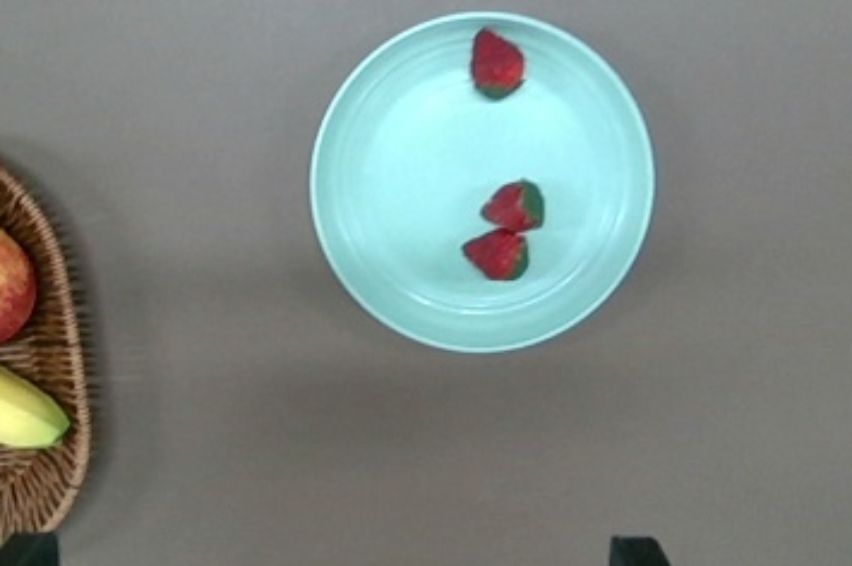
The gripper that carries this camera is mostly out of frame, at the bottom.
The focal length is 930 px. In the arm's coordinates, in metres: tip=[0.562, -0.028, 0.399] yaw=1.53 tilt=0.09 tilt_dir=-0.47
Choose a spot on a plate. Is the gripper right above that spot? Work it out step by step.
Plate: at (414, 173)
Where the gripper would land: (404, 194)
Offset right in the picture ~ 0.006 m
Offset up in the picture ~ 0.012 m
Picture right, in the arm's axes = (cos(yaw), sin(yaw)) = (cos(1.53), sin(1.53)) = (0.041, 0.999)
Picture up, in the arm's axes = (-sin(yaw), cos(yaw)) = (-0.999, 0.041)
Move = offset right * picture right + offset up * picture up = 0.006 * (0.041, 0.999) + 0.012 * (-0.999, 0.041) = (-0.012, 0.006) m
Goal = tip + move = (0.562, -0.028) + (-0.012, 0.006) = (0.550, -0.022) m
Length of the move = sqrt((-0.012)**2 + 0.006**2) = 0.013 m
Lined up (within 0.02 m)? 0.013 < 0.02, so yes
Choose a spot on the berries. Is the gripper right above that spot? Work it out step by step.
Berries: at (495, 58)
Where the gripper would land: (404, 194)
Offset right in the picture ~ 0.053 m
Offset up in the picture ~ 0.080 m
Picture right, in the arm's axes = (cos(yaw), sin(yaw)) = (cos(1.53), sin(1.53)) = (0.041, 0.999)
Picture up, in the arm's axes = (-sin(yaw), cos(yaw)) = (-0.999, 0.041)
Move = offset right * picture right + offset up * picture up = 0.053 * (0.041, 0.999) + 0.080 * (-0.999, 0.041) = (-0.078, 0.056) m
Goal = tip + move = (0.562, -0.028) + (-0.078, 0.056) = (0.484, 0.028) m
Length of the move = sqrt((-0.078)**2 + 0.056**2) = 0.096 m
Lined up (within 0.02 m)? 0.096 >= 0.02, so no
